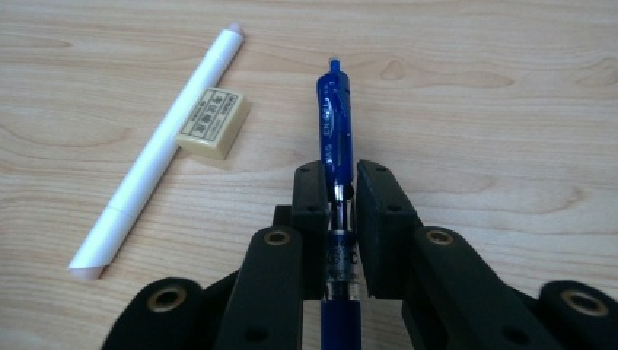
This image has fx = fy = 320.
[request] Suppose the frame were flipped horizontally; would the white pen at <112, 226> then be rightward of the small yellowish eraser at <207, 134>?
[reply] Yes
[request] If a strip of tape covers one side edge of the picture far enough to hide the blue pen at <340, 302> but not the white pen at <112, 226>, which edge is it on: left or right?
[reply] Right
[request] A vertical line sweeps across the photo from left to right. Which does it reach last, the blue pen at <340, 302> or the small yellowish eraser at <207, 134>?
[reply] The blue pen
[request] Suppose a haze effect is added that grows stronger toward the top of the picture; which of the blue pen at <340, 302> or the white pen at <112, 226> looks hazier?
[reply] The white pen
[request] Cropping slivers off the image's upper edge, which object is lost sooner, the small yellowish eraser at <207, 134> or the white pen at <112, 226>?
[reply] The small yellowish eraser
